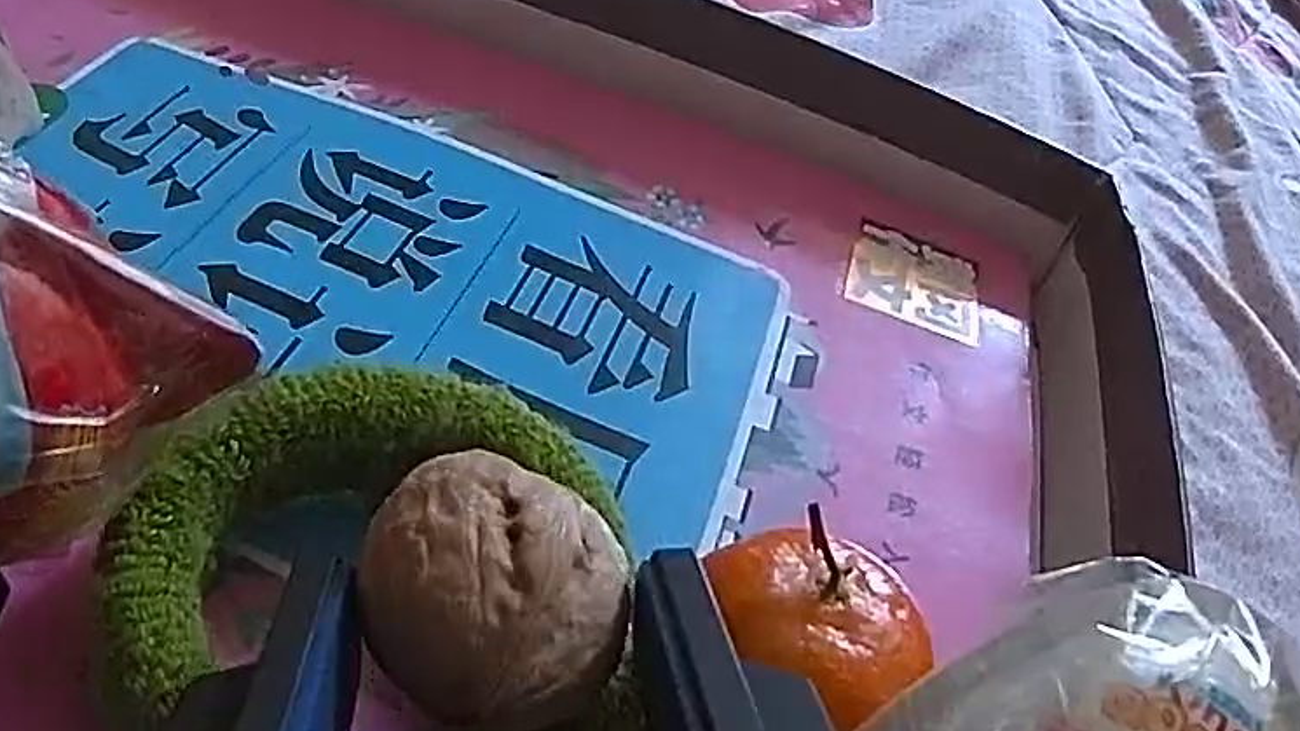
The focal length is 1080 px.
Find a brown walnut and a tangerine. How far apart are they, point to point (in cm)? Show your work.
Brown walnut: pixel (498, 608), depth ≈ 10.8 cm
Tangerine: pixel (821, 616), depth ≈ 12.5 cm
Offset in the image plane ≈ 4.0 cm
Depth offset = 12.5 − 10.8 = 1.7 cm
Distance = √(offset in the image plane² + depth offset²) = √(4.0² + 1.7²) = 4.3 cm
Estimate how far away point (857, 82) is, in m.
0.251
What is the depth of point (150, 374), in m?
0.116
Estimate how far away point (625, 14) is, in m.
0.263
